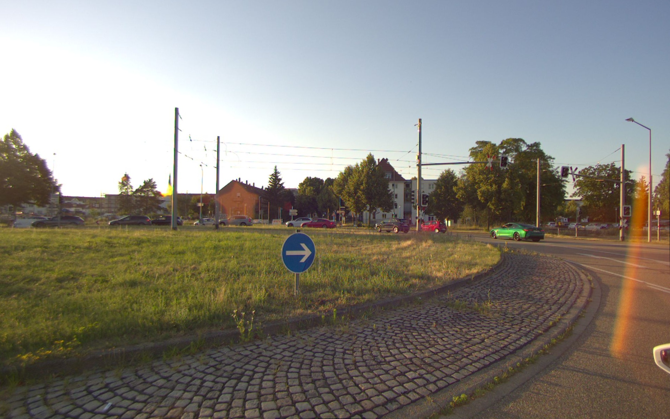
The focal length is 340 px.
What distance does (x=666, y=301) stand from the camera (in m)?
6.23

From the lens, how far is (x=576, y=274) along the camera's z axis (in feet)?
28.2

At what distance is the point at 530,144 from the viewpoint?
50.7 metres

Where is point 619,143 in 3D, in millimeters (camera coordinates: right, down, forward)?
(26377, -6154, 32089)

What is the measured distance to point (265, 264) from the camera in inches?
293

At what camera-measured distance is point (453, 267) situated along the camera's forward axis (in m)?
8.28

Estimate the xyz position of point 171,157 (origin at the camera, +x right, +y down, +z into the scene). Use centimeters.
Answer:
(-1178, -371, 2439)

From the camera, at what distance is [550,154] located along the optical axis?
5910 cm

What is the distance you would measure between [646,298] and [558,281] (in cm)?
145

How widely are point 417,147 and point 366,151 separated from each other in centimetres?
3365

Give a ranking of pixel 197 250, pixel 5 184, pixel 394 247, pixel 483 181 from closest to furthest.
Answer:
pixel 197 250
pixel 394 247
pixel 483 181
pixel 5 184

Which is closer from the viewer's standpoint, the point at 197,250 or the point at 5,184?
the point at 197,250

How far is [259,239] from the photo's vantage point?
13.9 m

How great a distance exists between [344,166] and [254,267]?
6381cm

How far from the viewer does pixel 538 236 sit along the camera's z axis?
25431mm

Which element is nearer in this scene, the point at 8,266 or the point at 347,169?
the point at 8,266

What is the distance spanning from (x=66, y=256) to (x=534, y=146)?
5674 centimetres

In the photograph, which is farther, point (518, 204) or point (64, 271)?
point (518, 204)

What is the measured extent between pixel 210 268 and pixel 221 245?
3.85 metres

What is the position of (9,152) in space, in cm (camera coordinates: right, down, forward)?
(-5270, -920, 5524)

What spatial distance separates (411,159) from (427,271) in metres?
26.0

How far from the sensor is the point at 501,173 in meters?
44.0

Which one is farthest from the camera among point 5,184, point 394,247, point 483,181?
point 5,184
